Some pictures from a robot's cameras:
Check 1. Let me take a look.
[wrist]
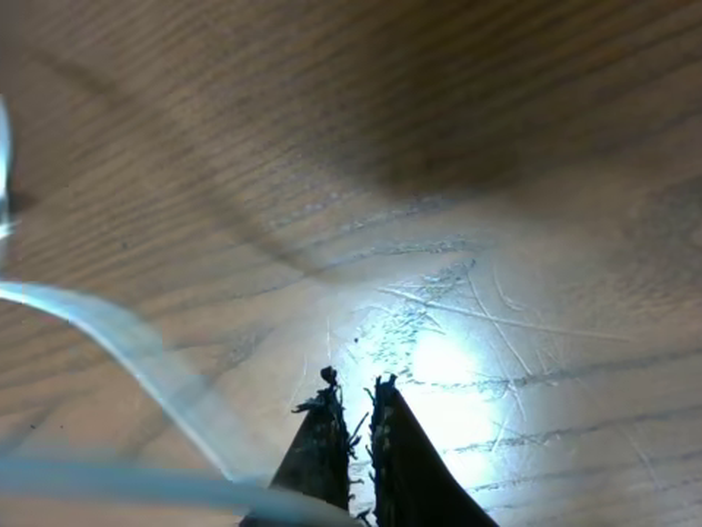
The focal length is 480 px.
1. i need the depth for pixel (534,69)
138 mm.
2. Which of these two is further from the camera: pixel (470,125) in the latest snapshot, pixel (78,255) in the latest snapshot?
Pixel (78,255) in the latest snapshot.
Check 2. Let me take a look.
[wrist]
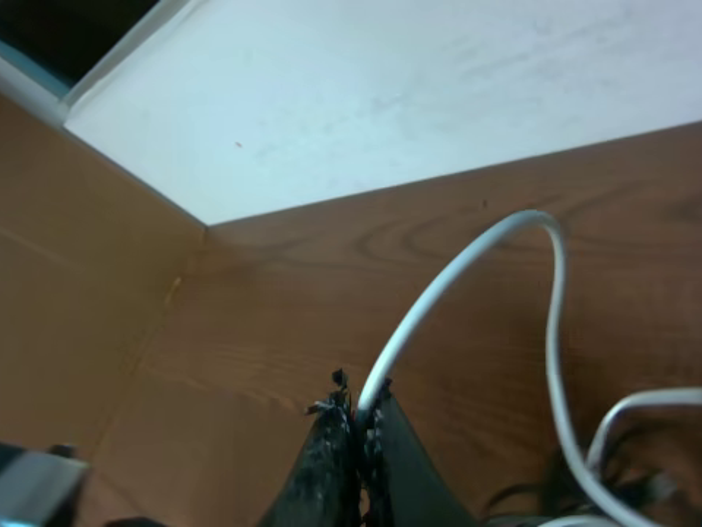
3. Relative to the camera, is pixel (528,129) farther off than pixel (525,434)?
Yes.
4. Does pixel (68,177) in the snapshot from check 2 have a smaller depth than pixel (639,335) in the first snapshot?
No.
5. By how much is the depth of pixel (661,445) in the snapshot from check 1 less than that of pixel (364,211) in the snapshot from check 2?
579 mm.
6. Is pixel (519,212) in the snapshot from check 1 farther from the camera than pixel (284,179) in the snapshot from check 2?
No.
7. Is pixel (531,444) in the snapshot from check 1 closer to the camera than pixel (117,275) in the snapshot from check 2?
Yes.
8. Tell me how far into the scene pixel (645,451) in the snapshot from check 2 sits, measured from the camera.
356 mm.
